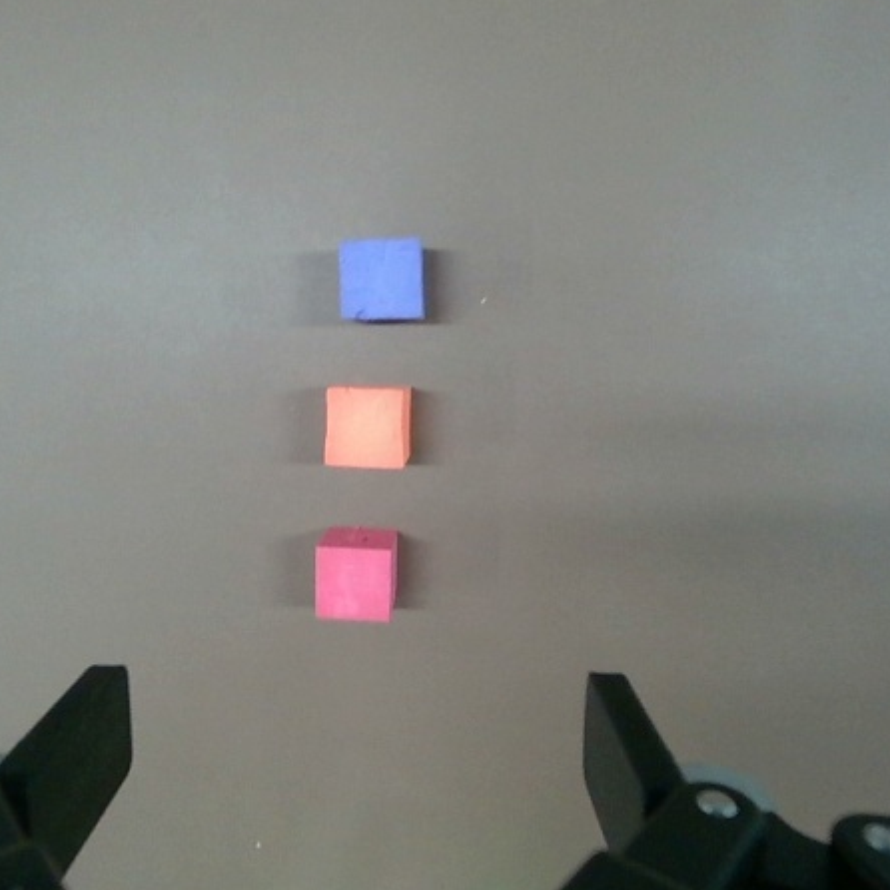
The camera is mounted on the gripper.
Does the hand have to go higher or lower in its camera image to point at the orange block?
Answer:
up
How far to go forward till I'm level with the orange block? Roughly is fine.
Answer:
approx. 17 inches
